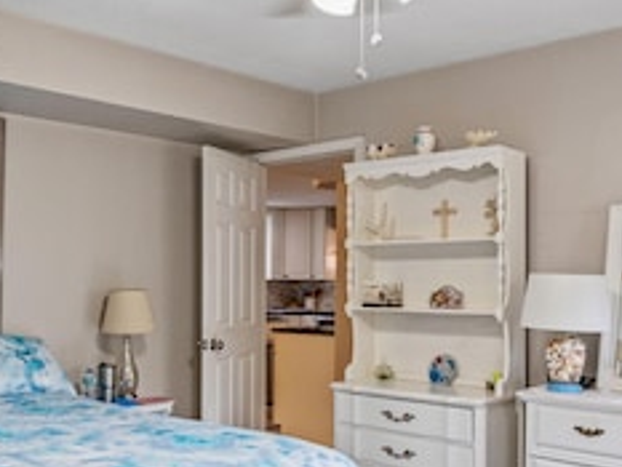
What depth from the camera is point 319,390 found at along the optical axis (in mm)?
6212

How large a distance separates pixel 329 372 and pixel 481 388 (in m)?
2.17

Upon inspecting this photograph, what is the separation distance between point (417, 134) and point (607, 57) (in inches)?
35.8

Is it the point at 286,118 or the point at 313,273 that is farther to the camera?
the point at 313,273

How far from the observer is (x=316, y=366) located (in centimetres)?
627

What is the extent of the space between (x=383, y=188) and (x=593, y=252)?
1.13 m

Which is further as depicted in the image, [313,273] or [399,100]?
[313,273]

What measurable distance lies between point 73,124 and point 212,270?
116 centimetres

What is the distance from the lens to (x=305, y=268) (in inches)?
356

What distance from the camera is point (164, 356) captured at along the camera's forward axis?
15.3ft

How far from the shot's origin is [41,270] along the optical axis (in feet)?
13.1

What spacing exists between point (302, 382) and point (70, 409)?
345 cm

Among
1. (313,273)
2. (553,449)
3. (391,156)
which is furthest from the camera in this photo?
(313,273)

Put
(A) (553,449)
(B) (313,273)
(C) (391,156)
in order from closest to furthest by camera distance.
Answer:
(A) (553,449)
(C) (391,156)
(B) (313,273)

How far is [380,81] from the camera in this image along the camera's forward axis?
188 inches

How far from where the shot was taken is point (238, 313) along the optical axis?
4.87 m

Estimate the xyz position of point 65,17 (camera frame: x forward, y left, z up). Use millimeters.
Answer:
(3449, 1103, 963)

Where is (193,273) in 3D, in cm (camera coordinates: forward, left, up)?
(492, 76, -26)

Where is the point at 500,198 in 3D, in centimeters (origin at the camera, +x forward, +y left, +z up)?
(401, -85, 15)

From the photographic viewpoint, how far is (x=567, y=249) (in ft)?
13.4

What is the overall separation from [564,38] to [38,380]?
2944mm

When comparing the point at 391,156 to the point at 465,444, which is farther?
the point at 391,156

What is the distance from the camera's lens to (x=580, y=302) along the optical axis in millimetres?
3623
